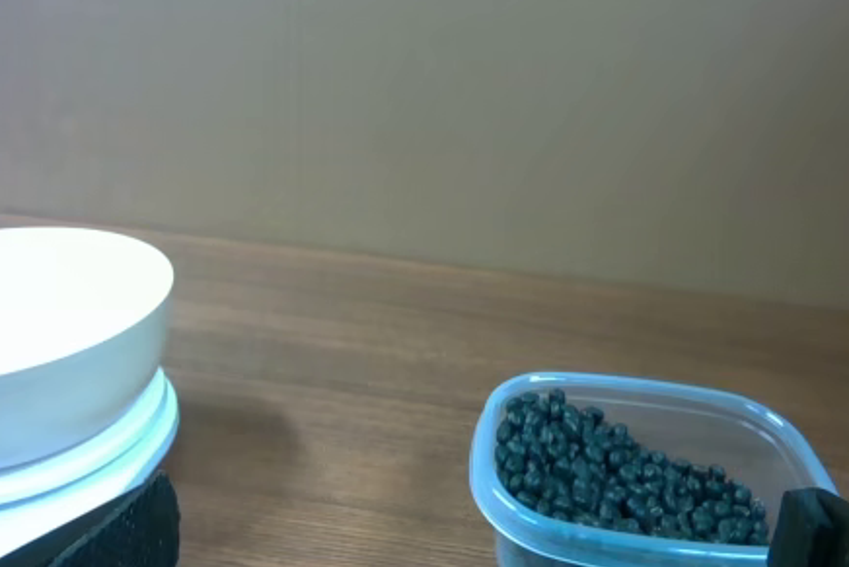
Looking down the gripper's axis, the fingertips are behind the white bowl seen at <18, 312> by 10 inches.
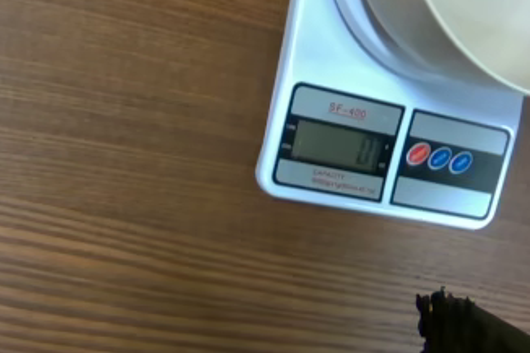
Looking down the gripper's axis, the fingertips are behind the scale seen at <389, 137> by 7 inches.
